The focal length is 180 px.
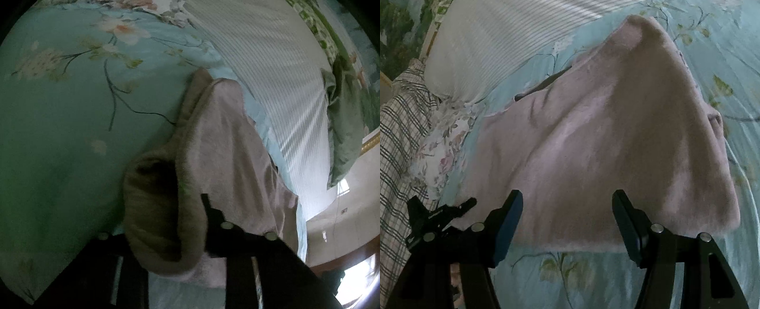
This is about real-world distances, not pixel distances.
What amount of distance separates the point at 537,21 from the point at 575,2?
0.113 m

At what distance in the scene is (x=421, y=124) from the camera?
1.948 ft

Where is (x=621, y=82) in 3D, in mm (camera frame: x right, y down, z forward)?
(63, -87, 196)

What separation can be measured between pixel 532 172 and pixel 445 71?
64.7 cm

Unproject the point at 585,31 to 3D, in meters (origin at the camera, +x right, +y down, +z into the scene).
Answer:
(0.042, -0.311, 0.372)

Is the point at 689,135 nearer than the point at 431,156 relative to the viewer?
Yes

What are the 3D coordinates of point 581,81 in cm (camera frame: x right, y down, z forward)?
(1.8, -10.8, 24.9)

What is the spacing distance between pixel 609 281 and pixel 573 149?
0.474ft

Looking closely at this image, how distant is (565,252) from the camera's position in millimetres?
165

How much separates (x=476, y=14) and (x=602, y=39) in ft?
1.230

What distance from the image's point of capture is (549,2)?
1.069 ft

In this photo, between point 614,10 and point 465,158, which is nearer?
point 614,10

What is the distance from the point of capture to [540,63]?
42.4 centimetres

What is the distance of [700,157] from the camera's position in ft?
0.332

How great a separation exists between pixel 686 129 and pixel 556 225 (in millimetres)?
153

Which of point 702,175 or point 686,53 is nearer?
point 702,175

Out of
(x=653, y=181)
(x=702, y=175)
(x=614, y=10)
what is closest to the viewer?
(x=702, y=175)

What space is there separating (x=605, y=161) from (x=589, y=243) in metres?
0.079

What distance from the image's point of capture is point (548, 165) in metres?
0.213

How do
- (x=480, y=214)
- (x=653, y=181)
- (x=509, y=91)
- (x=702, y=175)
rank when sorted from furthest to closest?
(x=509, y=91) → (x=480, y=214) → (x=653, y=181) → (x=702, y=175)

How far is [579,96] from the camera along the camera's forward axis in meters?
0.238

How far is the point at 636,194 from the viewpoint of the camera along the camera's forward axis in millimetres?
133

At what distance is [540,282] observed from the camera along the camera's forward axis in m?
0.158
